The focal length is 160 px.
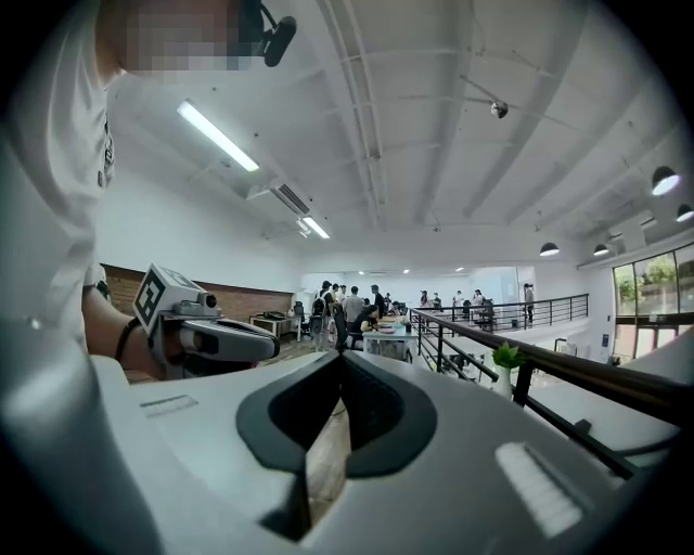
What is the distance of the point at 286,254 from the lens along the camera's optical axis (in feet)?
16.785

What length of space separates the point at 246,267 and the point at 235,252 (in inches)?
18.69

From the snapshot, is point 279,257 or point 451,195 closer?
point 451,195

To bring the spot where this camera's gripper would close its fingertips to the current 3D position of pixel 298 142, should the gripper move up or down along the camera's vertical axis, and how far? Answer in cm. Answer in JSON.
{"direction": "up", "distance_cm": 204.3}

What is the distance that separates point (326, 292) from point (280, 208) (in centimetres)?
209.0

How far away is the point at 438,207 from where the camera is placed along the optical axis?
3945mm

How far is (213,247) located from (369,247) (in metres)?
4.200

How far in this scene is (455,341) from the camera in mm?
3828

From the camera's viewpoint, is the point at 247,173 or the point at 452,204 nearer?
the point at 247,173

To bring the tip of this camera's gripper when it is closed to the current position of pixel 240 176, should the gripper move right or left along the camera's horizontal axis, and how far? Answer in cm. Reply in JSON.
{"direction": "left", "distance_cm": 186.9}

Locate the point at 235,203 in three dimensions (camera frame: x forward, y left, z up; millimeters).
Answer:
(3139, 2468, 1553)

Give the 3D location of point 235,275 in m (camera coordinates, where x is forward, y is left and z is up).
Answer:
(3.341, 2.500, -0.091)

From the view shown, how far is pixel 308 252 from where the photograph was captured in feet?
18.879

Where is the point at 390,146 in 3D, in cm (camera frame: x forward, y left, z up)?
(226.0, -75.2, 206.1)

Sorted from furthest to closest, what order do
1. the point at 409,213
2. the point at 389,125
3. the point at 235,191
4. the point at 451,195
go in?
the point at 409,213 > the point at 451,195 > the point at 235,191 > the point at 389,125

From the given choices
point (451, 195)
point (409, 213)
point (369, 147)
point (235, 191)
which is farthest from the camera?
point (409, 213)

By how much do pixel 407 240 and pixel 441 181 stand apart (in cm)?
221.9

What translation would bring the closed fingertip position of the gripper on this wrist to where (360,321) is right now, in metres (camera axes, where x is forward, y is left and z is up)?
(2.630, -0.270, -0.799)

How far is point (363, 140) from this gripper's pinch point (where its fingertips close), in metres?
2.619

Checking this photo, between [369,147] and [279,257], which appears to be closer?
[369,147]

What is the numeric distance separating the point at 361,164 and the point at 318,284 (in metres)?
4.238

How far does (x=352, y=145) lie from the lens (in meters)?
2.108

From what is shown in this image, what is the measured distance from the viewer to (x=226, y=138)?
127.0 centimetres

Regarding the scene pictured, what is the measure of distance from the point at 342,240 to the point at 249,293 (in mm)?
3253

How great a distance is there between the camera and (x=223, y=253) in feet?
9.931

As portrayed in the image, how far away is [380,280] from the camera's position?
6.051 metres

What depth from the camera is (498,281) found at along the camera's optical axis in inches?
203.47
